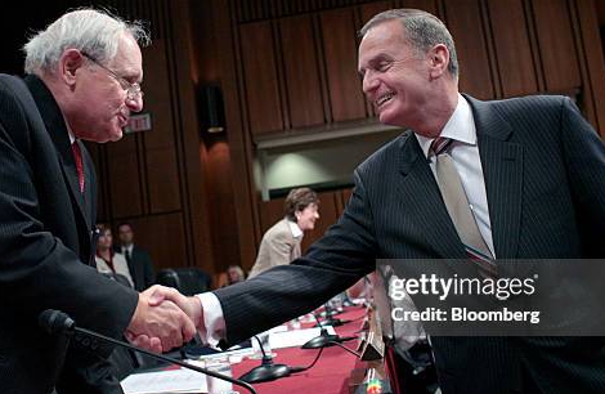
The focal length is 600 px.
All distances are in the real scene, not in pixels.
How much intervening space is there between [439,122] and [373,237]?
13.3 inches

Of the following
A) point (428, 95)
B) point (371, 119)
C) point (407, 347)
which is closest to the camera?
point (428, 95)

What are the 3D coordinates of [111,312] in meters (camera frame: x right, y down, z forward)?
(-0.38, 0.23, 1.18)

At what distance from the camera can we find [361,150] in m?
8.39

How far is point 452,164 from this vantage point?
4.62ft

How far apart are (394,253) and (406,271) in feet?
0.19

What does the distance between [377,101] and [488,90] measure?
21.7ft

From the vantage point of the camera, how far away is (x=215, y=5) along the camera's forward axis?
8.26 metres

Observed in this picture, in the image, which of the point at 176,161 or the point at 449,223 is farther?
the point at 176,161

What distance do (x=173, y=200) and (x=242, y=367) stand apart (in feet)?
20.7

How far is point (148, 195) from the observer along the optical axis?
26.9ft

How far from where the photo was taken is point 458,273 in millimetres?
1306

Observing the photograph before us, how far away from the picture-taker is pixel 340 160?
8.43 meters

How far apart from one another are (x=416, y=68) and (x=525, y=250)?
52 centimetres

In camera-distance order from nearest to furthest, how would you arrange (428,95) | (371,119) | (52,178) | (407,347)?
(52,178), (428,95), (407,347), (371,119)

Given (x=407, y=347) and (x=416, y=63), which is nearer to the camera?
(x=416, y=63)

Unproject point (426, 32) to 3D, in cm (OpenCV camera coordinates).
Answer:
(31, -41, 152)

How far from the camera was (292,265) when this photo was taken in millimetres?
1632

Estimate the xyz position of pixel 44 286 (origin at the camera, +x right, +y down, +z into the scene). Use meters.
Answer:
(-0.49, 0.17, 1.13)

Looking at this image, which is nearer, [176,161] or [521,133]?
[521,133]

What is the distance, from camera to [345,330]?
9.14 feet

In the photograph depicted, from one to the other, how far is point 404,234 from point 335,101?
6760mm

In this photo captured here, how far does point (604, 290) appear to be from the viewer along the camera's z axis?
1247mm
